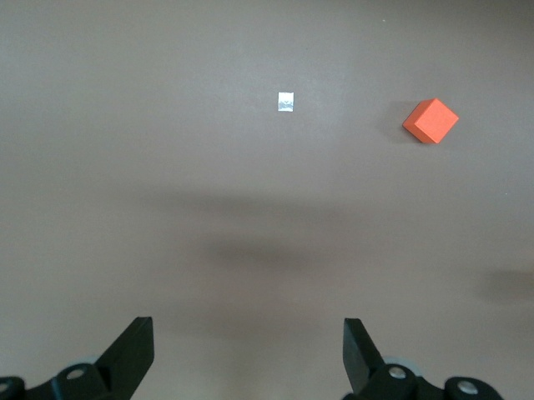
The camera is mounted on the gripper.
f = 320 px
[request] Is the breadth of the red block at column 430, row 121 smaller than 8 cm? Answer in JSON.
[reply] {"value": true}
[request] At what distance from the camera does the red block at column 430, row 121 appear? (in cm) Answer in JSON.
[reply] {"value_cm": 48.3}
